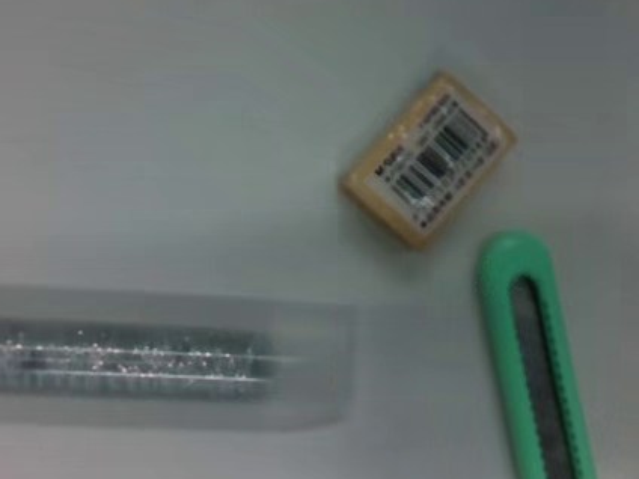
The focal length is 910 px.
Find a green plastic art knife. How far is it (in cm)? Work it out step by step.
Location: (516, 276)
Endpoints: (504, 401), (576, 385)
Apparent size = sqrt((576 - 504)**2 + (401 - 385)**2) = 74 px
True size ~ 1.6 cm
Depth = focal length * true size / apparent size = 910 * 1.6 / 74 = 19.7 cm
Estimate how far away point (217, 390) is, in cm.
17.7
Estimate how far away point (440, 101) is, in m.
0.185
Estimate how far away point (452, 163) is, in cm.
18.5
